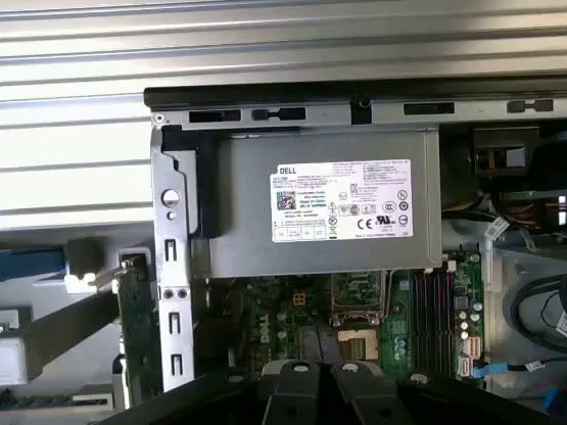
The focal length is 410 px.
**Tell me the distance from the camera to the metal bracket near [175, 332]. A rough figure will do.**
The metal bracket near [175, 332] sits about 0.21 metres away.

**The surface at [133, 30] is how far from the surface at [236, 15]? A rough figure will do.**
Just about 0.10 metres.

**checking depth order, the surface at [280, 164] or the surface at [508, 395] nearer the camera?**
The surface at [280, 164].

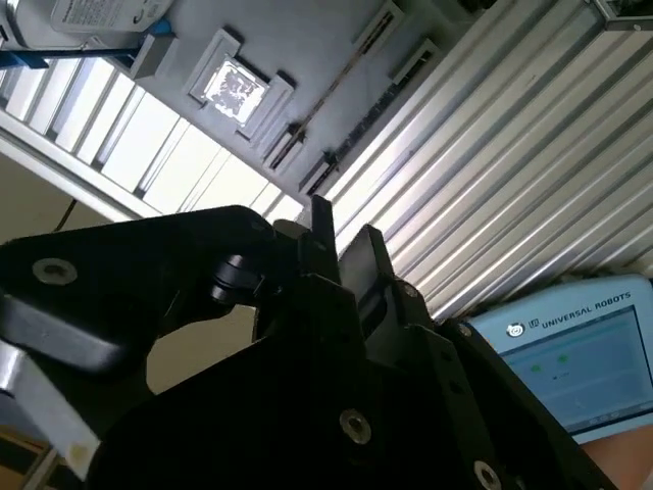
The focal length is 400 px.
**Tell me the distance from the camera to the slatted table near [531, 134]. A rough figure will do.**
The slatted table near [531, 134] sits about 0.33 metres away.

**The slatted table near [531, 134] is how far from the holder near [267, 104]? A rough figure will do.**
Just about 0.21 metres.

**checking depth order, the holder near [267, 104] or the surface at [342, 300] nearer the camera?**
The surface at [342, 300].

